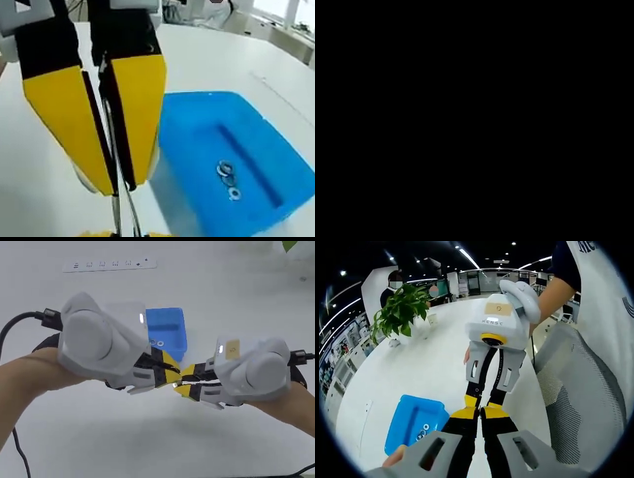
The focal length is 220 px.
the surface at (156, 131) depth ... 3.1 inches.
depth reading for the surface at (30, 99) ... 2.4 inches.
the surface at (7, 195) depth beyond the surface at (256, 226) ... 1.3 inches.
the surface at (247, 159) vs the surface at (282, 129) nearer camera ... The surface at (247, 159).
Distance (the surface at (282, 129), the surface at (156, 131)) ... 13.2 inches.
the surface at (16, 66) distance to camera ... 14.6 inches.
